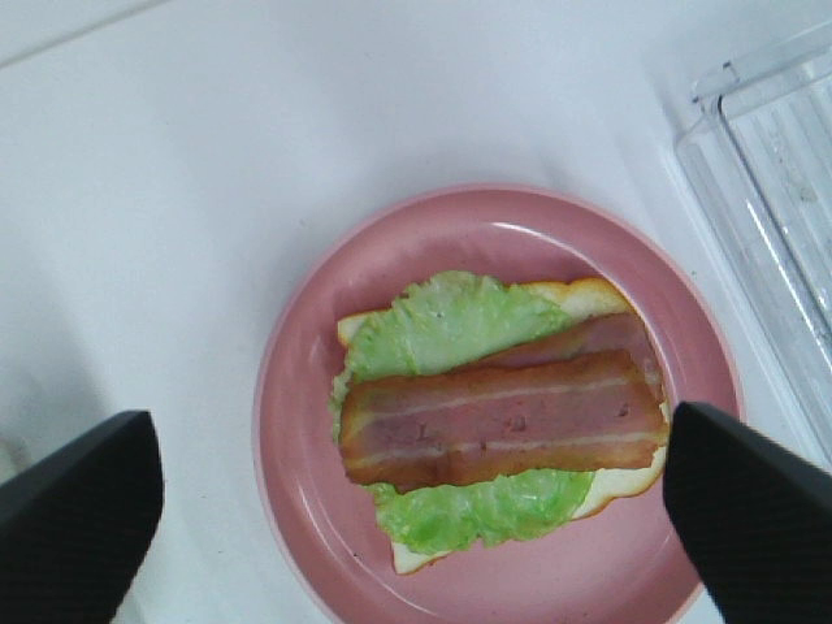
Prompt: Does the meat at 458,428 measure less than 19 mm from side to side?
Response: no

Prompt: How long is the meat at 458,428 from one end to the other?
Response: ~134 mm

